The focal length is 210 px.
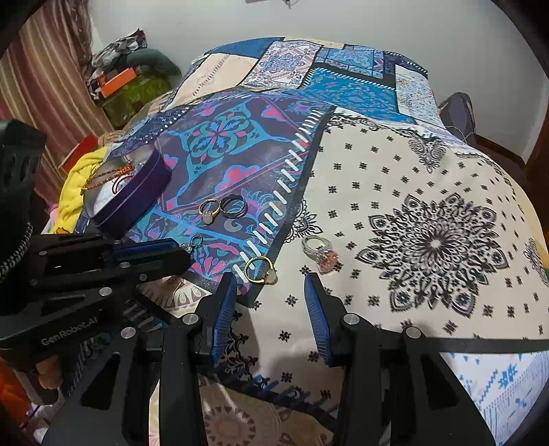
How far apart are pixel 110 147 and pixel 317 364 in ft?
1.83

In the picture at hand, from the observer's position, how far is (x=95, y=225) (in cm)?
14.2

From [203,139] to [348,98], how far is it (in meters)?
0.33

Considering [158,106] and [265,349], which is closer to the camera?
[265,349]

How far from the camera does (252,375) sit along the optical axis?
98mm

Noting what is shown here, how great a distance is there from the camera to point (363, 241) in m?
0.13

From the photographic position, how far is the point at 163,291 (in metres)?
0.13

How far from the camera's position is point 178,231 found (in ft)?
0.54

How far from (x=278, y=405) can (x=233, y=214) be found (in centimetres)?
13.9

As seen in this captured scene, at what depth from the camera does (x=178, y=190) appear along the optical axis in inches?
7.32

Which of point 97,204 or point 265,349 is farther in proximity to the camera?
point 97,204

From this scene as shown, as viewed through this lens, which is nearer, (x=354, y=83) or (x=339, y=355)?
(x=339, y=355)

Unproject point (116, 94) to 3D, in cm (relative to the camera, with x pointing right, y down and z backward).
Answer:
(-110.4, -96.8, -101.7)

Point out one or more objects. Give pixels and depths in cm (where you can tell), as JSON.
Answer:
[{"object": "pale stone", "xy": [210, 210], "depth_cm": 17.1}, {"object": "patterned cloth", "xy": [377, 192], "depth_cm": 15.2}, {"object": "pink stone", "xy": [327, 262], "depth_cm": 13.4}, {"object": "dark band ring", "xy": [233, 207]}, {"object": "gold ring", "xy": [261, 270]}]

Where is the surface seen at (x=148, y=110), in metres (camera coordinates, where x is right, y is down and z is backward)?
(-0.652, -0.636, -0.891)

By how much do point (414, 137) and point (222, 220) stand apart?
0.20 metres

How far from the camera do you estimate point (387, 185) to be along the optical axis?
15.1 cm

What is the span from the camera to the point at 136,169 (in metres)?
0.18
